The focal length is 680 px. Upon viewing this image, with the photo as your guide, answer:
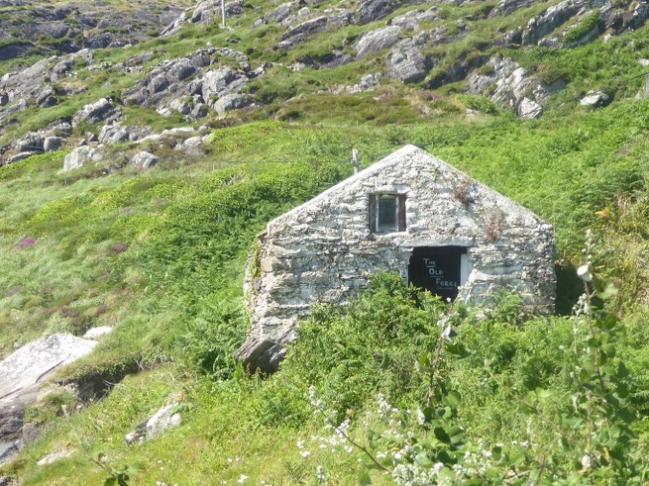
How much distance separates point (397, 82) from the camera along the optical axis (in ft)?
157

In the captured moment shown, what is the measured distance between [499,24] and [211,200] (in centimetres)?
3766

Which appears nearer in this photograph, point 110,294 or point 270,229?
point 270,229

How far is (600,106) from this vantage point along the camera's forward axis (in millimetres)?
30564

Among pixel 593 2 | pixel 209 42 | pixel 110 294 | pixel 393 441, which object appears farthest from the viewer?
pixel 209 42

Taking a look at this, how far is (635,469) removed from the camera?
11.4 ft

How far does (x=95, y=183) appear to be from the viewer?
30.0m

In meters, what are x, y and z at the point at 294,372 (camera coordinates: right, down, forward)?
(-0.48, 2.15, 11.30)

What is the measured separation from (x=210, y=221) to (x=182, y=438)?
10.6m

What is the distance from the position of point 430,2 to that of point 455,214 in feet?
191

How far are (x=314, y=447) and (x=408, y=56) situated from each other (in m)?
45.4

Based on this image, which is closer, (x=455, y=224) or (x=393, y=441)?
(x=393, y=441)

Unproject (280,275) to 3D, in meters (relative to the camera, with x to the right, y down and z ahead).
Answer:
(-0.77, 0.59, 12.37)

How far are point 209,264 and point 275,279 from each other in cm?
609

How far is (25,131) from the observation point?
58.1m

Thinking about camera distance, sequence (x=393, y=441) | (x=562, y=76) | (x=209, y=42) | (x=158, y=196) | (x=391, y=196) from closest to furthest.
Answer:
(x=393, y=441)
(x=391, y=196)
(x=158, y=196)
(x=562, y=76)
(x=209, y=42)

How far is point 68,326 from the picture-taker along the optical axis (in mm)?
17025

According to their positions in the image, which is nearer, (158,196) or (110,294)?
(110,294)

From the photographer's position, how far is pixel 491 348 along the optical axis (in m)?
10.3

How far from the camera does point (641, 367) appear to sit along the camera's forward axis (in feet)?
30.0

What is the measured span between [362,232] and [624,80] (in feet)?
81.5

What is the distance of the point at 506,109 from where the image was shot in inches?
1469

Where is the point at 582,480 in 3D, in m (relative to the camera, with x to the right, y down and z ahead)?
(1.32, 1.22, 3.38)
